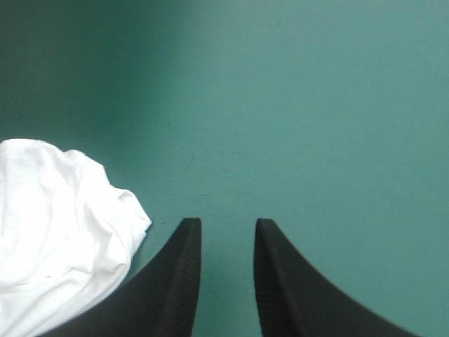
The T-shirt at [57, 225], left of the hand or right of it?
left
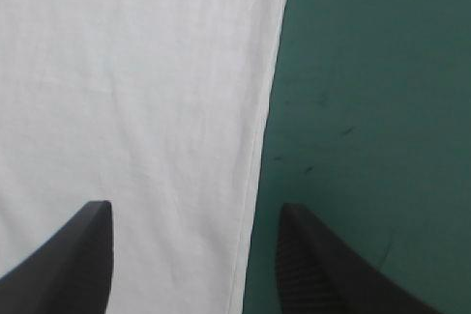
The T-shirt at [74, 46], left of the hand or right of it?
left
